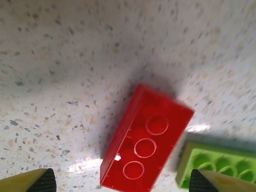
Operator: Can you see whether the speckled worktop at (25, 107) or the spot at (243, 126) is farther from the camera?
Robot: The spot at (243, 126).
Operator: Work out how far the spot at (121, 148) is from the camera's viewpoint.
Robot: Approx. 12.4 cm.
Operator: So how far is the small red plastic brick at (146, 141) from the speckled worktop at (25, 107)?
Robot: Approx. 7.8 cm.
Operator: Which of these two is further from the camera: the small red plastic brick at (146, 141), the spot at (65, 167)?
Robot: The spot at (65, 167).
